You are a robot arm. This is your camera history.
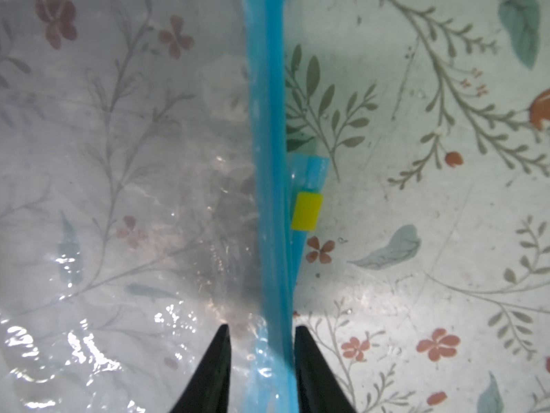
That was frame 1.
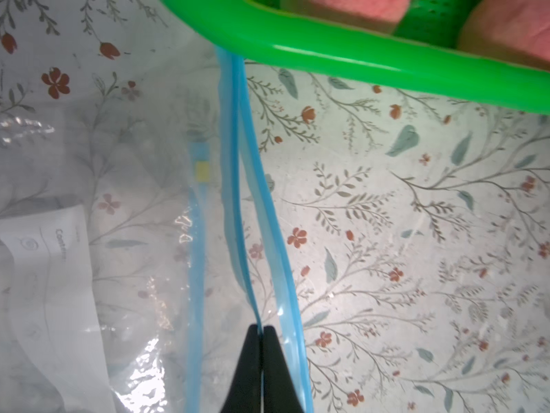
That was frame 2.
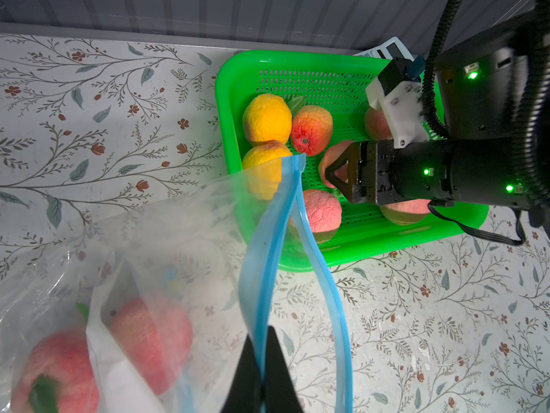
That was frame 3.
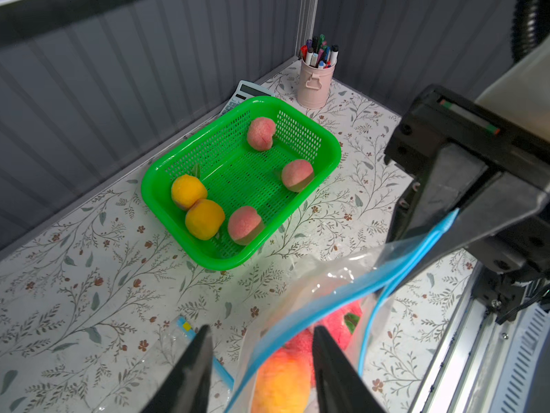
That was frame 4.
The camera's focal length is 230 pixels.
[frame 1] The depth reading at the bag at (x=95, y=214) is 10.0 cm.
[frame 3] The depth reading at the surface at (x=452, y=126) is 17.5 cm.
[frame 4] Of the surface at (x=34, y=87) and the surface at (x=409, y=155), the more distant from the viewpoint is the surface at (x=34, y=87).
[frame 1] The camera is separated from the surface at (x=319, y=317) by 10.8 cm.
